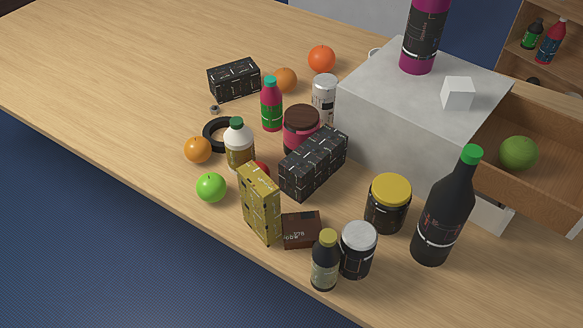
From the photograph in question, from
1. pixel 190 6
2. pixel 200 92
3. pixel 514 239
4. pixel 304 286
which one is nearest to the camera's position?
pixel 304 286

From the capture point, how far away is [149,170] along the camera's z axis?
1.039 meters

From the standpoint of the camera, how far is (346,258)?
31.32 inches

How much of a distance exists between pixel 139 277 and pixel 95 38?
0.827 meters

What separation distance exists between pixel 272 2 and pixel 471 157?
1.131 meters

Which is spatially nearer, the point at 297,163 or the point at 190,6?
the point at 297,163

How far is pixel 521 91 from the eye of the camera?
1.229 meters

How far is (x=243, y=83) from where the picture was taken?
1.186m

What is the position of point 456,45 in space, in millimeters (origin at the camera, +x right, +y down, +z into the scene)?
(938, -671, 2457)

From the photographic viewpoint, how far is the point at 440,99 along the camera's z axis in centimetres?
90.9

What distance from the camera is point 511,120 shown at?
0.993m

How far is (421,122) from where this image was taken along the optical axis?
0.865 m

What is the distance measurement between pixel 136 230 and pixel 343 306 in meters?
1.085

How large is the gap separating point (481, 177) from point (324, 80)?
0.437 meters

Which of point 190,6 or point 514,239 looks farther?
point 190,6

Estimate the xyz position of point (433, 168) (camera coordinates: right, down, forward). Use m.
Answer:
(0.294, 0.009, 0.899)

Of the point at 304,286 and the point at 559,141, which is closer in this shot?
the point at 304,286

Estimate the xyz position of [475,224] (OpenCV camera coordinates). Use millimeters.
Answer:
(396, 129, 927)

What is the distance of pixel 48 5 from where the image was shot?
5.132 ft

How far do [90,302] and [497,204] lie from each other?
1298mm

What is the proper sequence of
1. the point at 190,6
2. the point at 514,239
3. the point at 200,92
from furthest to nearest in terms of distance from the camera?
the point at 190,6 > the point at 200,92 > the point at 514,239

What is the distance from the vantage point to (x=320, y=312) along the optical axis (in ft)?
4.706

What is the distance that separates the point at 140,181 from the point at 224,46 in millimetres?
574
